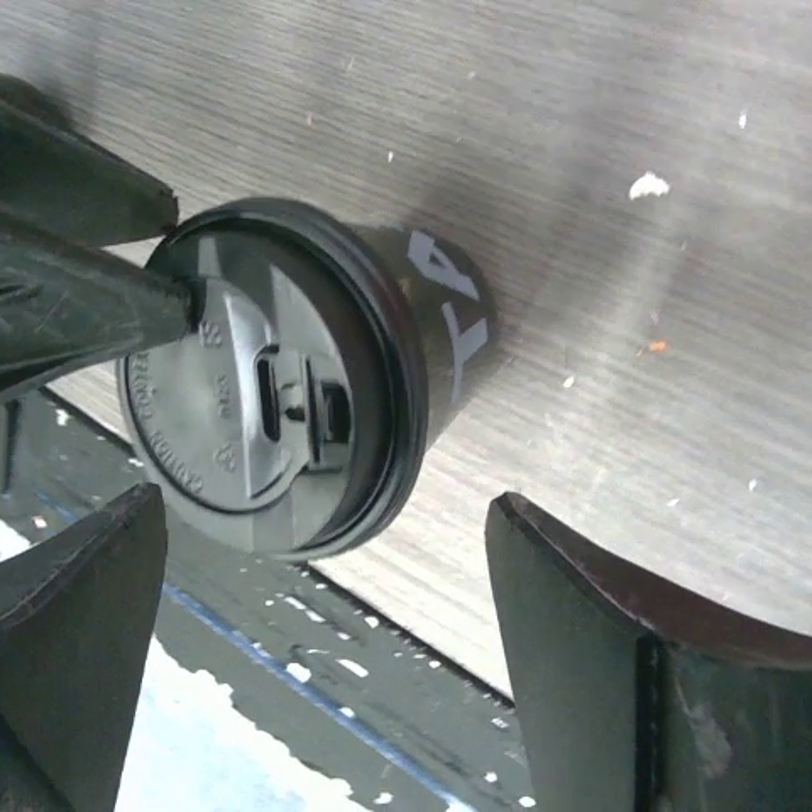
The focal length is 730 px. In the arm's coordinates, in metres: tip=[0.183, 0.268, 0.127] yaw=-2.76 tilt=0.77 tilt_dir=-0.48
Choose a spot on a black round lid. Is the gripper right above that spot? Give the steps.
Black round lid: pixel (256, 406)
Where the gripper would land: (350, 486)
Offset right in the picture: about -0.026 m
Offset up in the picture: about 0.014 m
Picture right, in the arm's axes = (cos(yaw), sin(yaw)) = (cos(-2.76), sin(-2.76)) = (-0.928, -0.372)
Picture up, in the arm's axes = (-sin(yaw), cos(yaw)) = (0.372, -0.928)
Move = offset right * picture right + offset up * picture up = -0.026 * (-0.928, -0.372) + 0.014 * (0.372, -0.928) = (0.029, -0.003) m
Goal = tip + move = (0.183, 0.268) + (0.029, -0.003) = (0.212, 0.265) m
Length of the move = sqrt(0.029^2 + (-0.003)^2) = 0.029 m
Lined up (within 0.02 m)? 0.029 >= 0.02, so no
